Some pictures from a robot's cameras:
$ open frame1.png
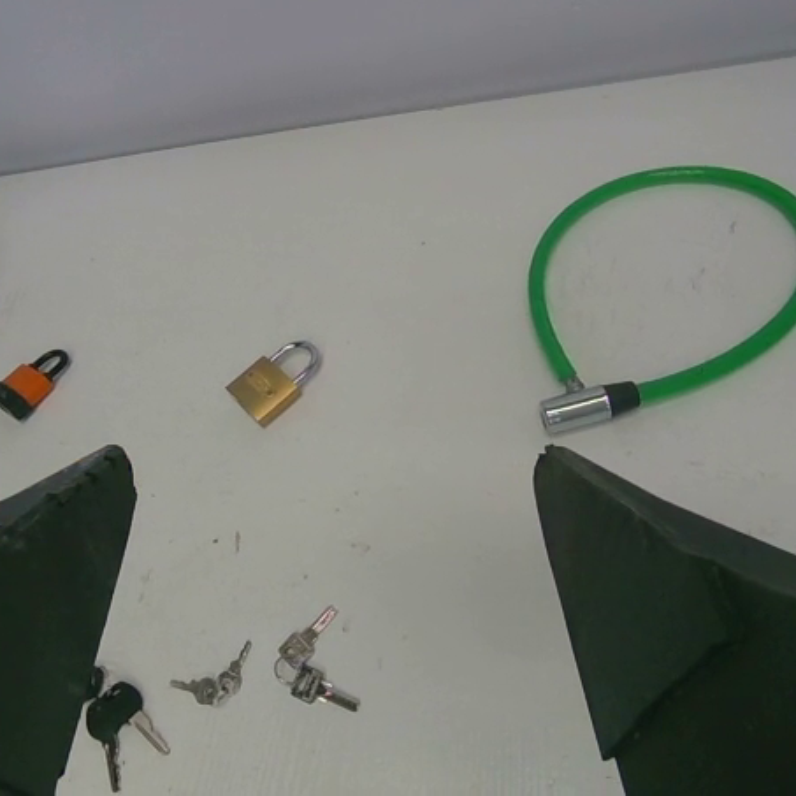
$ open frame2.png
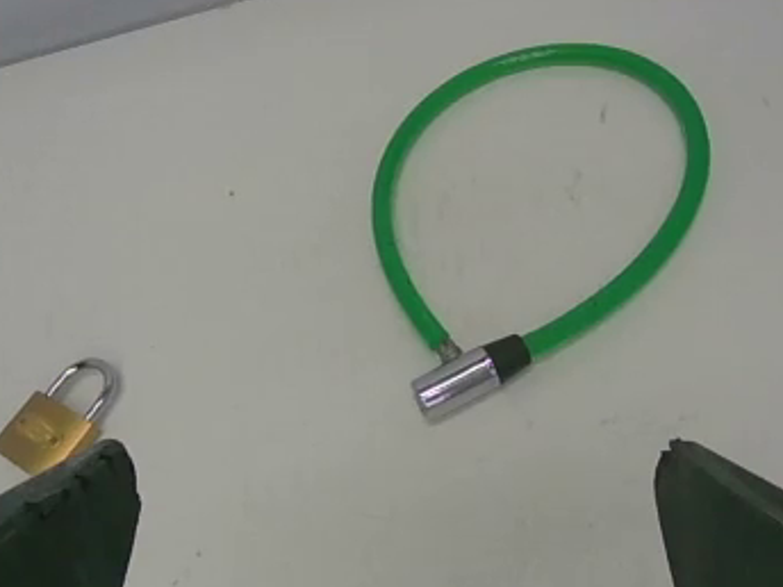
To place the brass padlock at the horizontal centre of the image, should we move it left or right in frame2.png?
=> right
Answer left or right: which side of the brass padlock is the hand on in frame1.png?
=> right
